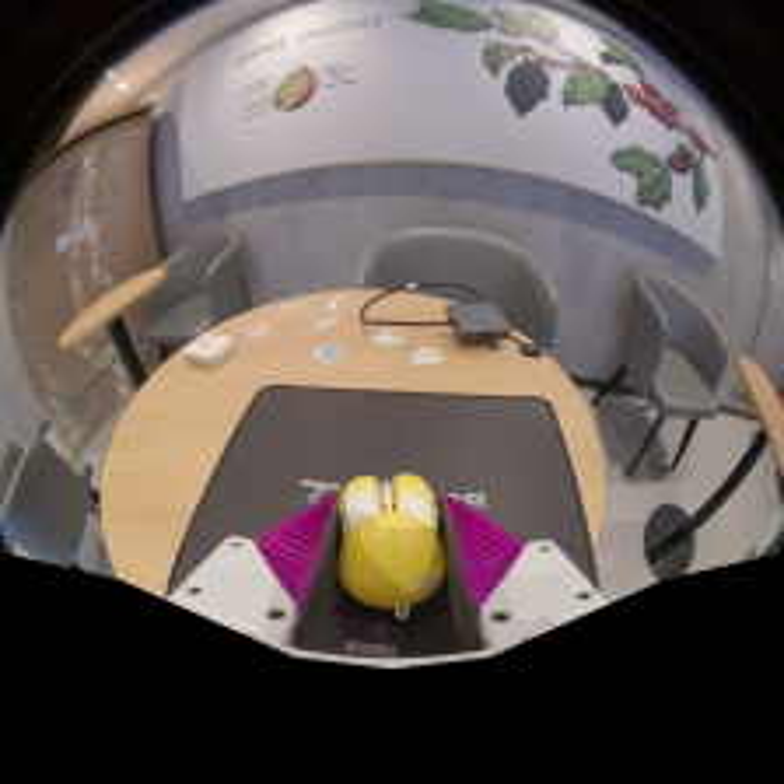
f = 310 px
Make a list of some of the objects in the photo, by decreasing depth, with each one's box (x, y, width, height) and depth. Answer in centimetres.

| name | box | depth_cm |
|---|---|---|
| gray chair | [140, 234, 108, 123] | 150.4 |
| gray chair | [357, 228, 199, 122] | 98.0 |
| sticker | [371, 329, 35, 17] | 38.7 |
| sticker | [315, 343, 28, 21] | 36.4 |
| sticker | [410, 346, 31, 18] | 35.6 |
| small white box | [182, 332, 52, 36] | 34.2 |
| black desk mat | [168, 385, 427, 207] | 24.8 |
| round wooden table | [102, 290, 504, 305] | 24.7 |

